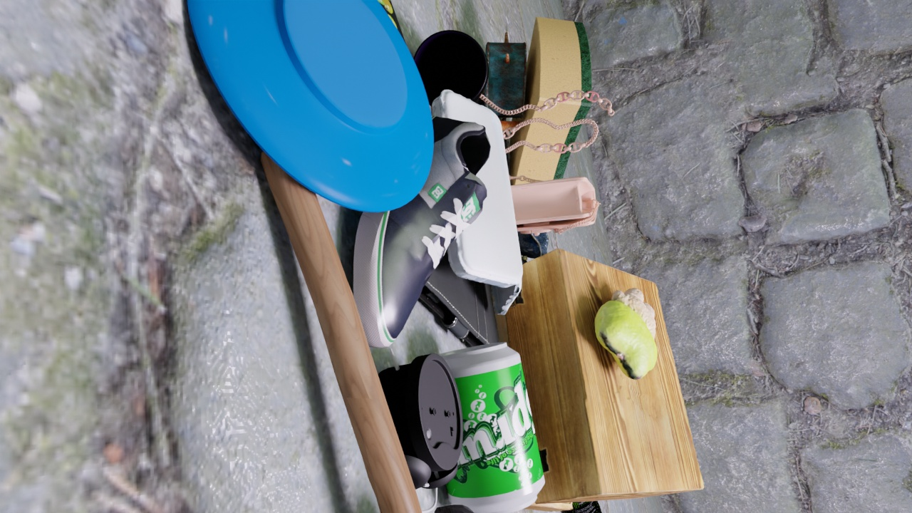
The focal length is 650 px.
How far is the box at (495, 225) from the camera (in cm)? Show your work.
Edges: (468, 98), (498, 314)
Actual span: about 23.4 cm
Span in pixels = sqrt((498 - 468)^2 + (314 - 98)^2) = 218 px
Distance from the camera = focal length * actual span / span in pixels = 650 * 23.4 / 218 = 69.8 cm
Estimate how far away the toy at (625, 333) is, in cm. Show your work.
Edges: (632, 288), (633, 379)
Actual span: about 10.5 cm
Span in pixels = sqrt((633 - 632)^2 + (379 - 288)^2) = 91 px
Distance from the camera = focal length * actual span / span in pixels = 650 * 10.5 / 91 = 75.0 cm
